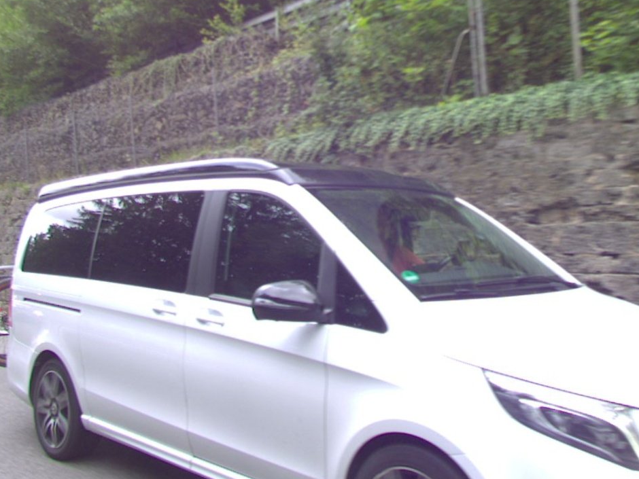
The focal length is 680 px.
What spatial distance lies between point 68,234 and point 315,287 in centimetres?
202

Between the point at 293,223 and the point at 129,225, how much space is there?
4.51ft

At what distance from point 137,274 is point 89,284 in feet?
2.26

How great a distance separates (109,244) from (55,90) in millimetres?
16950

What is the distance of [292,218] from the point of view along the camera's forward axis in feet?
18.0

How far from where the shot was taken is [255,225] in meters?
6.07

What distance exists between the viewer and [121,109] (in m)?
16.1

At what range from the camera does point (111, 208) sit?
15.4ft

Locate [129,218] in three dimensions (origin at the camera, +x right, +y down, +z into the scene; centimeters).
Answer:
(-120, -13, 442)

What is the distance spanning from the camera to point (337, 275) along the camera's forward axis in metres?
4.38

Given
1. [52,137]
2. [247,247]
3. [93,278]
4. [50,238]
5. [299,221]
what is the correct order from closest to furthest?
[93,278] → [50,238] → [299,221] → [247,247] → [52,137]

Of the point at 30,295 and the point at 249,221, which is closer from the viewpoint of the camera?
the point at 30,295

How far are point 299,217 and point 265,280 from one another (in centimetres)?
147

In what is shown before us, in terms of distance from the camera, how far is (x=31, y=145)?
18.7m

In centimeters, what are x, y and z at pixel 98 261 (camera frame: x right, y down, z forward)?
(-149, 14, 476)

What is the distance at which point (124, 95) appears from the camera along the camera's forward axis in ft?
53.2

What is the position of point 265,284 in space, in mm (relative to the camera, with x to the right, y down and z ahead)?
(-307, 252, 3967)

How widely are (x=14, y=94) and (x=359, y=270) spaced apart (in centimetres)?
2062

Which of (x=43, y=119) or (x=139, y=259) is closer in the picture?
(x=139, y=259)

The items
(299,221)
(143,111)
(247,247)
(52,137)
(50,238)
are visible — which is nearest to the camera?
(50,238)

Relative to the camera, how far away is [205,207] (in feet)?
15.7

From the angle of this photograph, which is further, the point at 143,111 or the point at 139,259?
the point at 143,111

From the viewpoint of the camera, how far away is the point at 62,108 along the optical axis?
61.0ft
